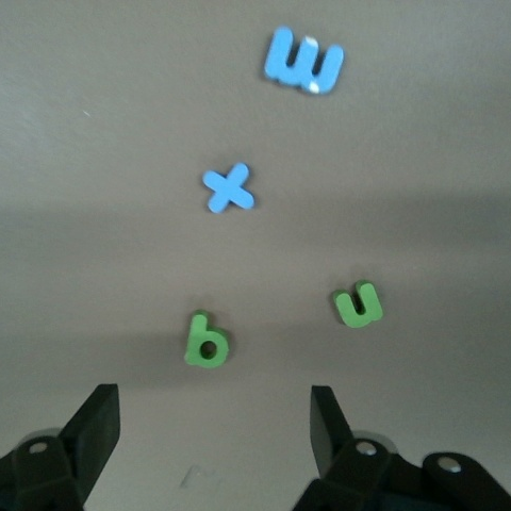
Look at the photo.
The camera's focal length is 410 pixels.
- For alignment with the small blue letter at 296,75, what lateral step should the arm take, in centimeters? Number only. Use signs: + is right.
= 3.9
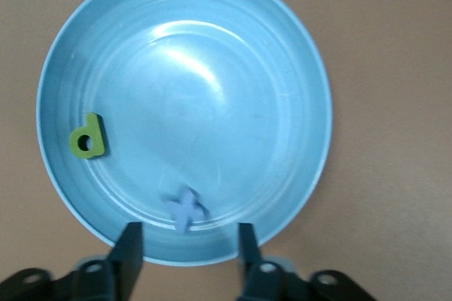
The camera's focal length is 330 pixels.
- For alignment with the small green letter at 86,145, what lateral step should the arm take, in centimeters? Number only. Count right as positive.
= -8.1
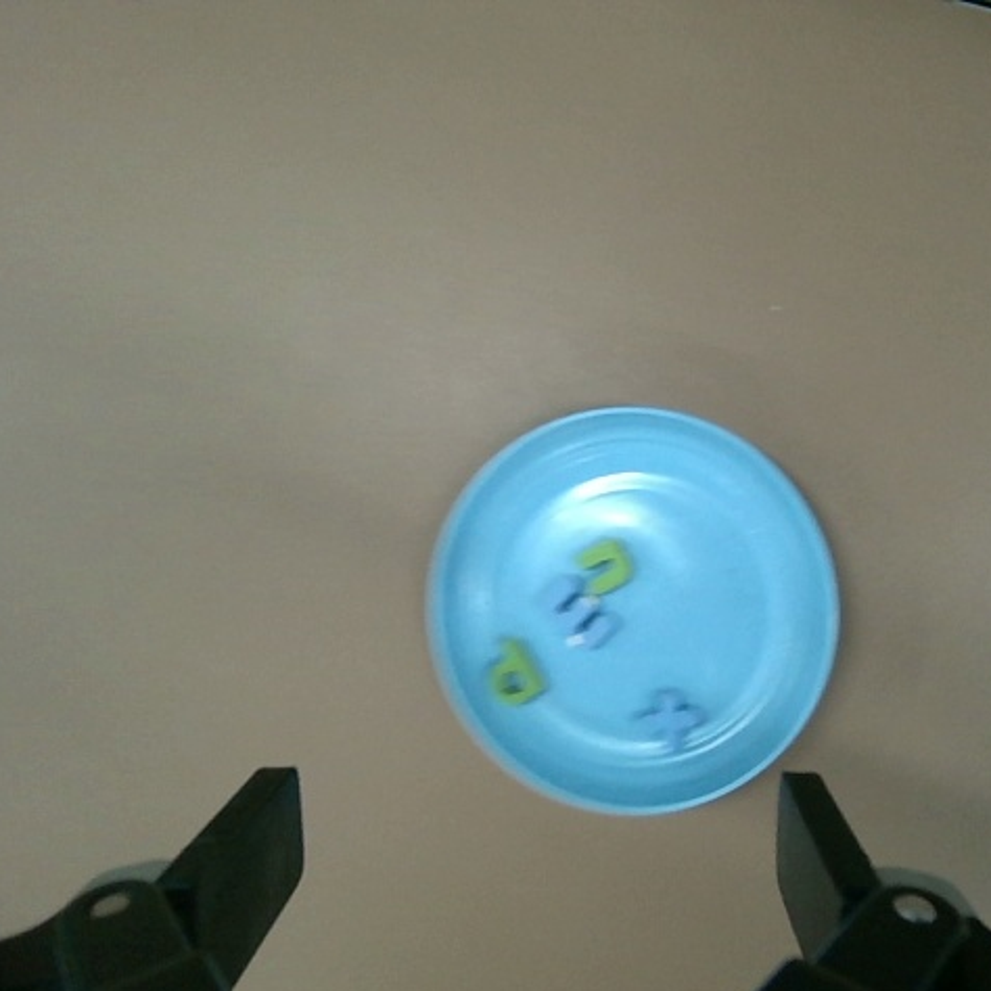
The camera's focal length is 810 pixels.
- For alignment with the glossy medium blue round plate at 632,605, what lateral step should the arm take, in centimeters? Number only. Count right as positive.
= 3.2
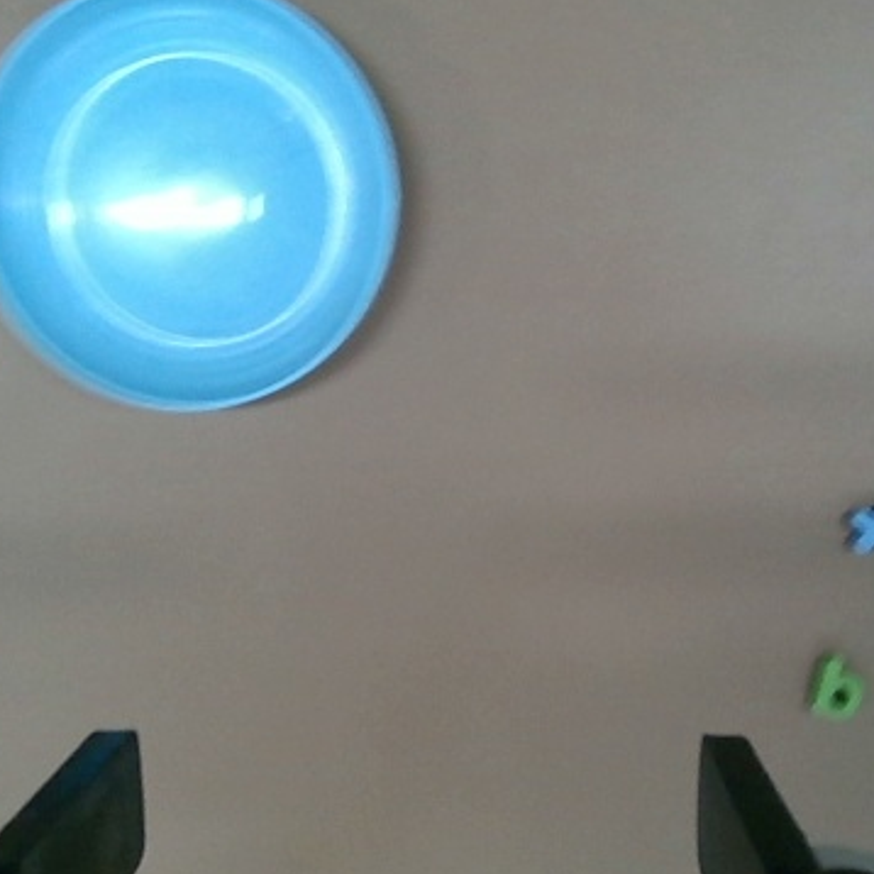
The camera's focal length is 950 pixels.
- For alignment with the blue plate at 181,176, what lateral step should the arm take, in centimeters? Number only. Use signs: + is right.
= -13.4
